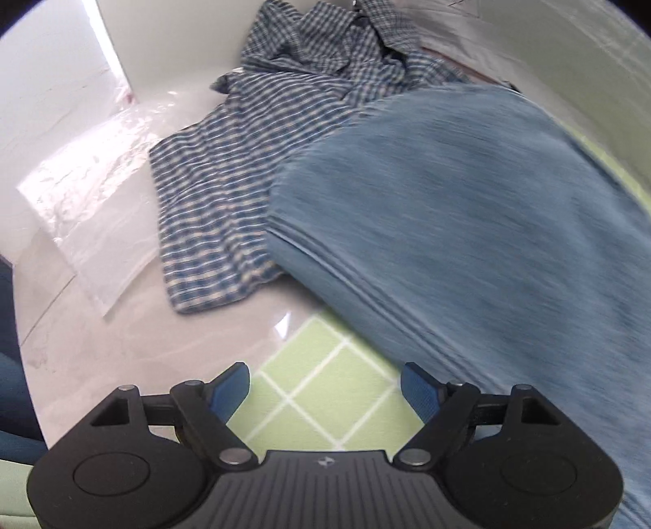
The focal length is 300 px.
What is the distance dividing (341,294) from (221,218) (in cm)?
11.9

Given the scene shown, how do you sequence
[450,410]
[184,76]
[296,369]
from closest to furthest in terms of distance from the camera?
[450,410], [296,369], [184,76]

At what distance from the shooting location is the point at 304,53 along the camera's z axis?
296 mm

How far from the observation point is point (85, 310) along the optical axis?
220 millimetres

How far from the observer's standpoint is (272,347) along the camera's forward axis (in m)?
0.198

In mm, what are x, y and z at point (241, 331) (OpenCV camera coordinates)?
(-59, 24, 204)

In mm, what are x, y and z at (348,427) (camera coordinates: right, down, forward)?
(13, 80, 172)

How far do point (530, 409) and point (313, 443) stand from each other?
0.421 feet

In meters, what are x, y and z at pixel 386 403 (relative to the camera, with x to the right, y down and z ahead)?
(0.038, 0.067, 0.177)

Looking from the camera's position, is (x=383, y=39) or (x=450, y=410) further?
(x=383, y=39)

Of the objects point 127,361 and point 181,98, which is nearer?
point 127,361

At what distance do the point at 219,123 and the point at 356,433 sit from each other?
0.967 ft

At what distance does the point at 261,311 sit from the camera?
20.9 cm

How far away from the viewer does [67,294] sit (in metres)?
0.230

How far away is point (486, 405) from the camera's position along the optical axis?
3.34 inches

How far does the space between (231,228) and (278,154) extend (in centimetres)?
8.4

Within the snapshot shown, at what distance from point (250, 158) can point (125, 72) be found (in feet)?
0.683

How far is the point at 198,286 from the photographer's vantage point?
202mm

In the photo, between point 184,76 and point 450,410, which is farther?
point 184,76

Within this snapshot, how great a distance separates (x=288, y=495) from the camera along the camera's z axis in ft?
0.160

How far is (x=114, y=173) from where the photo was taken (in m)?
0.247

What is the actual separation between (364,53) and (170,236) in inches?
13.34

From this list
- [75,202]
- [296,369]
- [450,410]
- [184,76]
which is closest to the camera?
[450,410]
